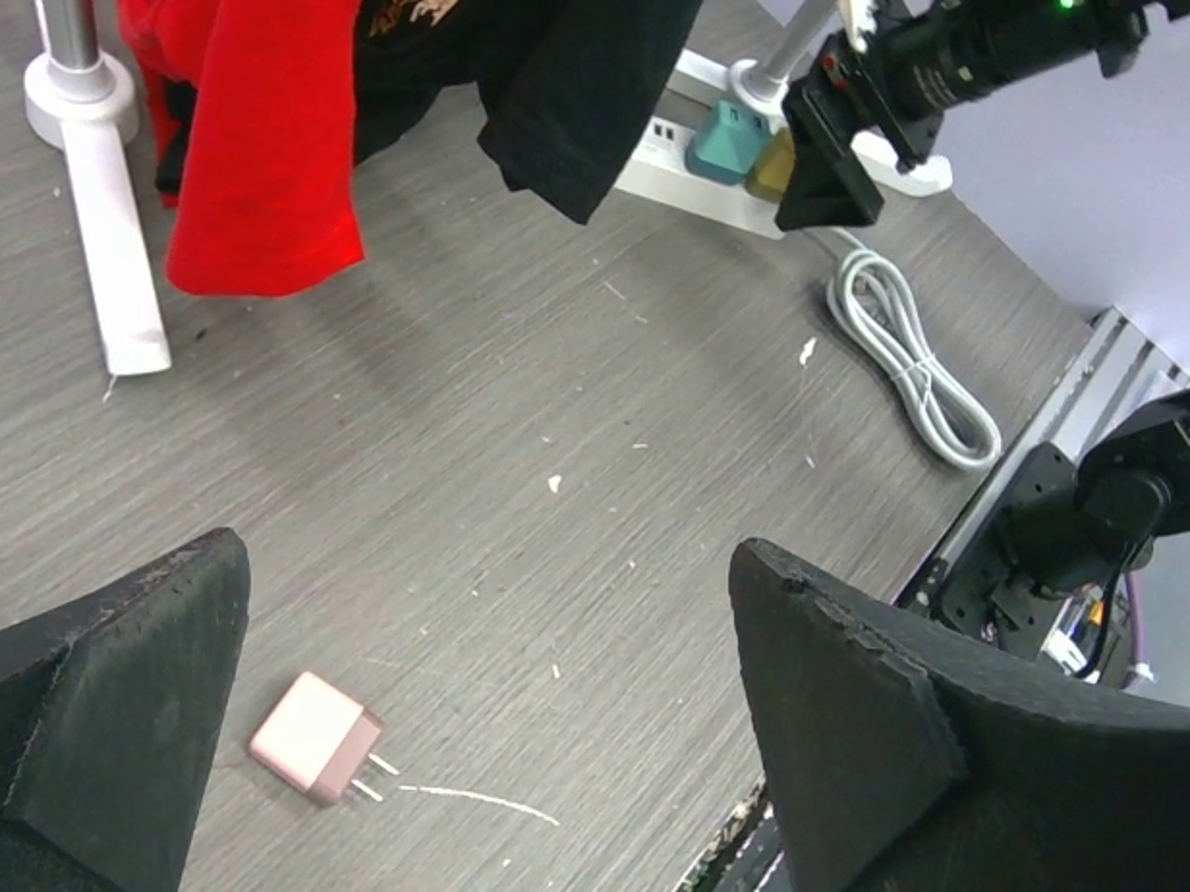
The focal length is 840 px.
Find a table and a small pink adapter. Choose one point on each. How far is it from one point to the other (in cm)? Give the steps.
Table: pixel (551, 365), depth: about 51.2 cm
Small pink adapter: pixel (319, 738), depth: about 35.6 cm
Gap across the image: about 20.6 cm
Depth gap = 51.2 - 35.6 = 15.6 cm
Distance = sqrt(gap across the image^2 + depth gap^2) = sqrt(20.6^2 + 15.6^2) = 25.8 cm
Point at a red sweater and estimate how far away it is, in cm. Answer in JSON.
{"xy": [259, 134], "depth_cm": 28.2}
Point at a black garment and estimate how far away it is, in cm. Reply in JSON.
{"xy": [588, 78], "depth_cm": 28.0}
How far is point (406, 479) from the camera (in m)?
0.449
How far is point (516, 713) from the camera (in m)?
0.414
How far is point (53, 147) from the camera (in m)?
0.467
